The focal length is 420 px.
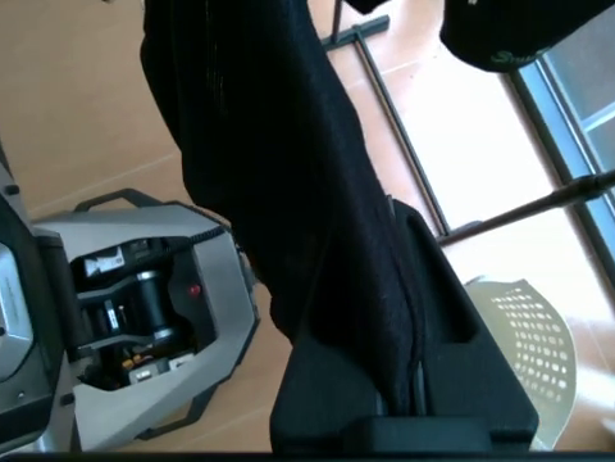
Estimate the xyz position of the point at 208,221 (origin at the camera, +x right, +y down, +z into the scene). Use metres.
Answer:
(-0.234, -0.021, 1.039)

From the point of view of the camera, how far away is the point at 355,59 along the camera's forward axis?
1.431 m

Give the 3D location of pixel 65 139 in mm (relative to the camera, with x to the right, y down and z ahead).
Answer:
(-690, -264, 1267)

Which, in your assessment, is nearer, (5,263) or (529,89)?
(5,263)

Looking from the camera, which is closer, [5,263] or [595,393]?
[5,263]

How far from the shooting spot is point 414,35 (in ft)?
4.539

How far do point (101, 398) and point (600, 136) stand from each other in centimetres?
159.7

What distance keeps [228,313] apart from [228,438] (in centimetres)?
45.5

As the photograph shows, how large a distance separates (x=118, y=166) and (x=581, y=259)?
153.2cm

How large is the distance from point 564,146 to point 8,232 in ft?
4.802

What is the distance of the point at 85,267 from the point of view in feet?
3.335

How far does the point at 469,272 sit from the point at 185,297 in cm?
90.4

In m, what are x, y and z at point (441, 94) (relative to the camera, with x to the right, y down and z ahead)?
(0.451, -0.452, 1.350)

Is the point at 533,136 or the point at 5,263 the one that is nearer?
the point at 5,263

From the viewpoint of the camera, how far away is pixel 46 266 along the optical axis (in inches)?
20.27

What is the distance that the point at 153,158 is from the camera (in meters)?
1.250

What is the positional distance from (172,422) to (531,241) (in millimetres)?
1229

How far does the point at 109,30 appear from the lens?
1.287m

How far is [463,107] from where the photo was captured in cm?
134.3

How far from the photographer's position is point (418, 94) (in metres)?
1.358

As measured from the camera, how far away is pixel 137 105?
1.263 metres
